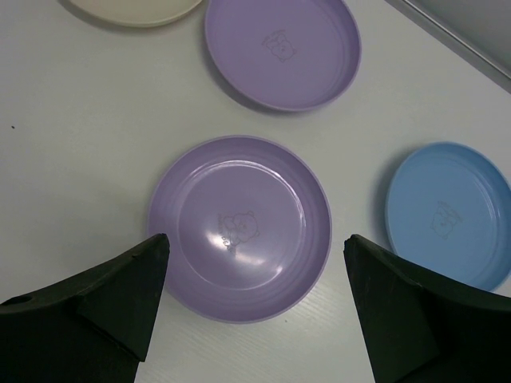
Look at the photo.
The sideways direction that takes the gripper away from the blue plate at <448, 211> is left.
The gripper lines up with the lilac plate at <240, 207> by moving to the left.
